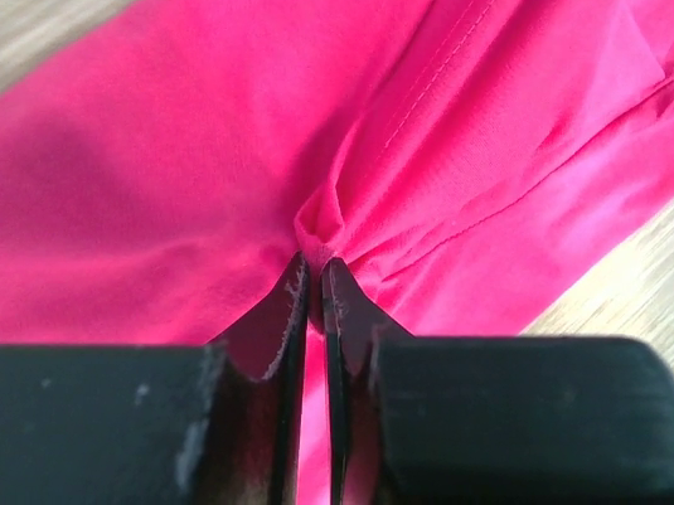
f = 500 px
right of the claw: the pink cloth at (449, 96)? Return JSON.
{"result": true}
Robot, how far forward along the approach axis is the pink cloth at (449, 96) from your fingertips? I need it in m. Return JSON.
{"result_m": 0.052}
